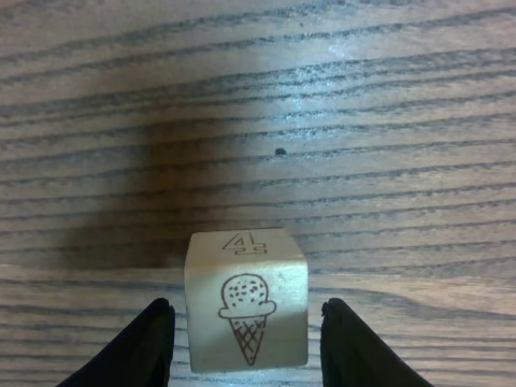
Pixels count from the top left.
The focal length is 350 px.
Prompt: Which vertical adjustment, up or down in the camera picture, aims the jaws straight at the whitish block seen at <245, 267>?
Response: up

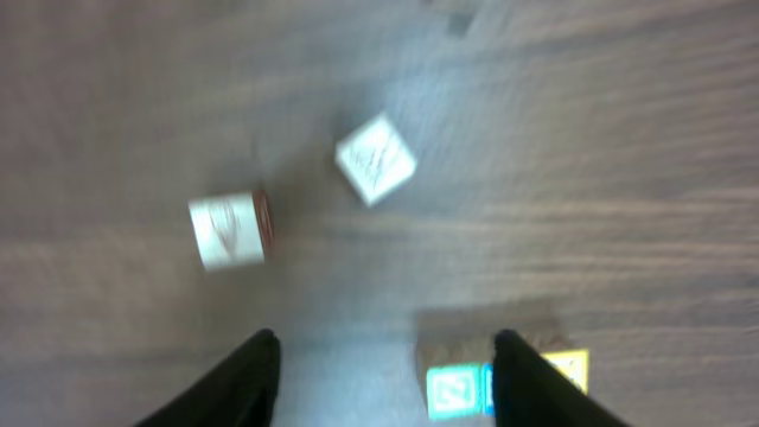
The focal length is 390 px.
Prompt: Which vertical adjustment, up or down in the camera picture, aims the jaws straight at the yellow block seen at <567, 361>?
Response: down

